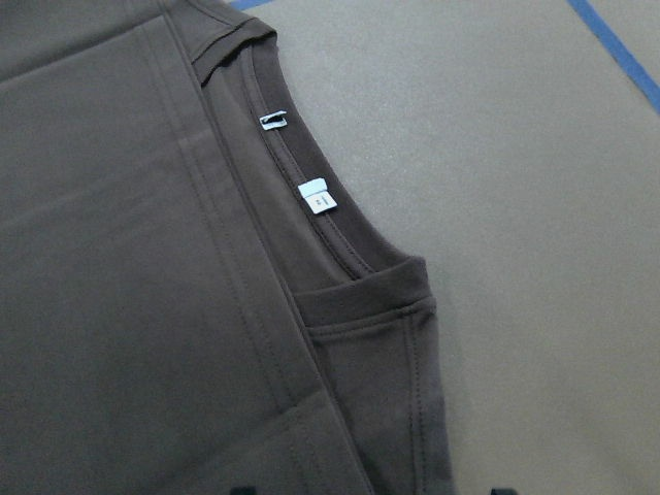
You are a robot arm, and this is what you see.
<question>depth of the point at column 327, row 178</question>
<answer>Somewhere near 23.7 cm.</answer>
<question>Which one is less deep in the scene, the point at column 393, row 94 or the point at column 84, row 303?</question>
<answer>The point at column 84, row 303 sits closer.</answer>
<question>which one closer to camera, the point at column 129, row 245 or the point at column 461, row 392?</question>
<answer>The point at column 461, row 392 is the nearer one.</answer>
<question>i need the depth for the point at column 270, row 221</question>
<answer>That's 23.0 cm.</answer>
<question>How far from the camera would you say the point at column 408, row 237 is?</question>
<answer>It's about 22.0 cm away.</answer>
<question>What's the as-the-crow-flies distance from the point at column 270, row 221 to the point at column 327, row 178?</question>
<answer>My estimate is 3.5 cm.</answer>
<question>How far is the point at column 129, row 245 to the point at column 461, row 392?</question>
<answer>About 16.6 cm, straight-line.</answer>
